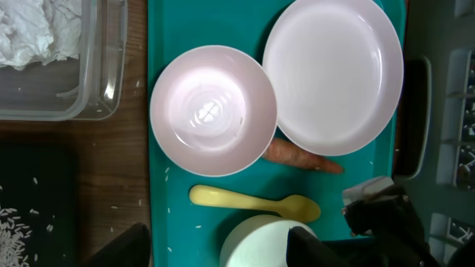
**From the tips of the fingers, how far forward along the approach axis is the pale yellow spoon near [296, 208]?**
180 millimetres.

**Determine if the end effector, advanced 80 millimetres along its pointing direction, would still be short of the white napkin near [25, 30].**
Yep.

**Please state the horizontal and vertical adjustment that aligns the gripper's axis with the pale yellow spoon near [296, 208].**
94 millimetres to the right / 137 millimetres down.

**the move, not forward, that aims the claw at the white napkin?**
151 millimetres to the left / 64 millimetres up.

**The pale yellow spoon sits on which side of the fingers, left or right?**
Right.

